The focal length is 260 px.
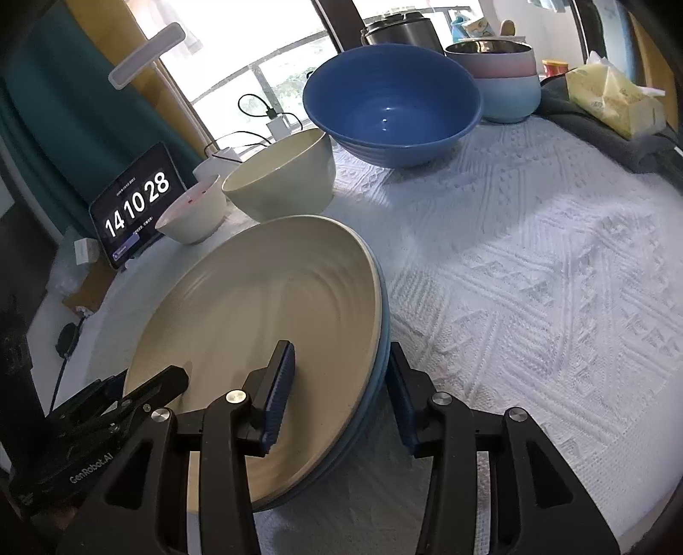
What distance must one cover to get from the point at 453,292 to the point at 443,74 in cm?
22.6

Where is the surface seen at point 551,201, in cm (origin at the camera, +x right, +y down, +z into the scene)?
(15.9, -5.7, 14.1)

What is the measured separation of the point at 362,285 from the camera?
130mm

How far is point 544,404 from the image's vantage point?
0.078 metres

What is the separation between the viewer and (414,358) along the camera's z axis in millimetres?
122

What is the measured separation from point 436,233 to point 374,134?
0.486ft

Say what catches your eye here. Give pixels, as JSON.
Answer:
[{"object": "rice cooker", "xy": [399, 30]}]

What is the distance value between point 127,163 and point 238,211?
376 millimetres

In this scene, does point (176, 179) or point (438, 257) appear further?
point (176, 179)

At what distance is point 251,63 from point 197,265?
1.939m

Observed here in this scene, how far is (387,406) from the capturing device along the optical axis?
0.112 m

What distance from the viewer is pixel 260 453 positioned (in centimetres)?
6.2

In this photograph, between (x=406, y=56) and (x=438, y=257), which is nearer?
(x=438, y=257)

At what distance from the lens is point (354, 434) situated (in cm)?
8.3

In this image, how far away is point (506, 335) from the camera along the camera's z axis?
4.24 inches

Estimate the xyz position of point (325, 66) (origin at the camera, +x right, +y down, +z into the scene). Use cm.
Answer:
(-1.3, -21.9, 20.6)

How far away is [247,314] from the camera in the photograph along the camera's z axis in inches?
6.76
